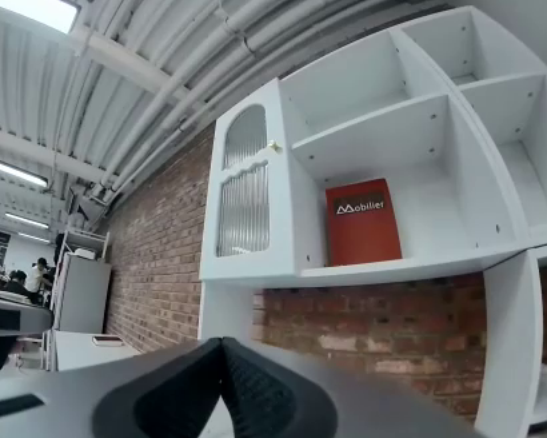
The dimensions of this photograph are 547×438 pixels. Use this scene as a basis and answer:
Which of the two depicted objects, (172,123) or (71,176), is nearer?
(172,123)

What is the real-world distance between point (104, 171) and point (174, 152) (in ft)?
5.094

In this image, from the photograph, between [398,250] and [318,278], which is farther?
[398,250]

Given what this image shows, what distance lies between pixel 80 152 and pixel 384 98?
318.8 centimetres

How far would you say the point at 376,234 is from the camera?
509 mm

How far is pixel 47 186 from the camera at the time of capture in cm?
179.2

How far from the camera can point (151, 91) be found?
1.309m

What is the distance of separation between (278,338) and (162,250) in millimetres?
1088

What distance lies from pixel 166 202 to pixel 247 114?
47.12 inches

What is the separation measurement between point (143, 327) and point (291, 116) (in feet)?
5.254

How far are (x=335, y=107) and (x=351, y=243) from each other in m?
0.516

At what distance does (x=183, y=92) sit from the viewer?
1.454 m

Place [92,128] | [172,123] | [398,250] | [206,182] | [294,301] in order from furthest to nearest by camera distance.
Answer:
1. [92,128]
2. [172,123]
3. [206,182]
4. [294,301]
5. [398,250]

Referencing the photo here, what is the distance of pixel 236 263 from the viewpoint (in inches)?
18.74

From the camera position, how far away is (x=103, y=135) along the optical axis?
1.753 metres

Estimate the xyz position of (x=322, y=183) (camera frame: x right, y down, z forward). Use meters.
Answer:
(0.156, -0.112, 0.657)

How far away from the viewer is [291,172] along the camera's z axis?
49.0cm

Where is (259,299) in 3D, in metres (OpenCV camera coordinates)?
(-0.048, 0.321, 0.771)

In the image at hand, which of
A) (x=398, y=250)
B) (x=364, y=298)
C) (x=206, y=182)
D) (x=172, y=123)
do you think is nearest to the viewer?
(x=398, y=250)

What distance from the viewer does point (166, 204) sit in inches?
59.81

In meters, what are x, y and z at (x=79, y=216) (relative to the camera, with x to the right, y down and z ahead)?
(-3.097, -0.118, 2.345)

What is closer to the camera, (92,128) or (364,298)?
(364,298)

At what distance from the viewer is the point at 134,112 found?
1612 mm
